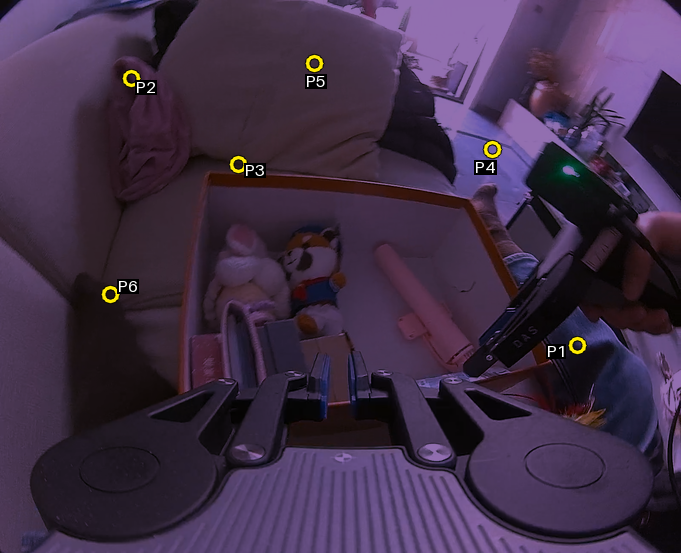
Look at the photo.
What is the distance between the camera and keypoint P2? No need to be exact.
approximately 27cm
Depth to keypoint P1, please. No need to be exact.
approximately 33cm
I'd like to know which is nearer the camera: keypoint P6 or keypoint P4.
keypoint P6
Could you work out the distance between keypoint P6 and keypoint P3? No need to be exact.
approximately 27cm
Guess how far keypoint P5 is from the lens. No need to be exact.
approximately 40cm
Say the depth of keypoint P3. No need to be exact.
approximately 43cm
